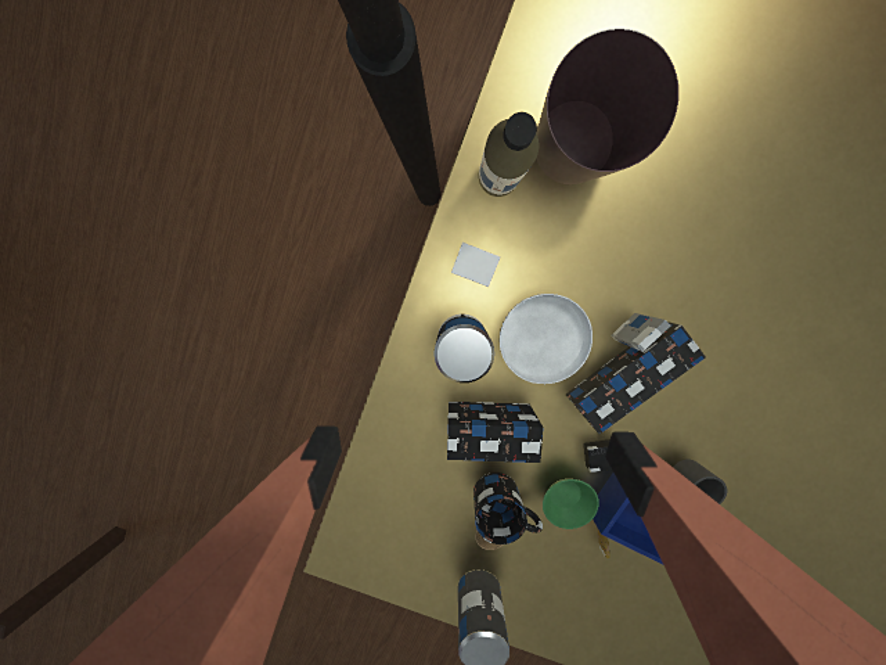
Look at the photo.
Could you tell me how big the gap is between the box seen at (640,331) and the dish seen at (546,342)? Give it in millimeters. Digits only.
37

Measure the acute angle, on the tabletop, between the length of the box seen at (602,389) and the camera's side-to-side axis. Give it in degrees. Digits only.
40

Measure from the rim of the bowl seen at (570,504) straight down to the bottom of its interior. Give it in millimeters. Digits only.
25

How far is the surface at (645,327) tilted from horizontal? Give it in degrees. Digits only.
89

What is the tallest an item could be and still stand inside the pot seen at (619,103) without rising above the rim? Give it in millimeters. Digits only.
113

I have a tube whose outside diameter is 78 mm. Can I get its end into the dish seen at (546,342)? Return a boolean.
true

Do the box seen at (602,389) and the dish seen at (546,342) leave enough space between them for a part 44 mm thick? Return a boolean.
false

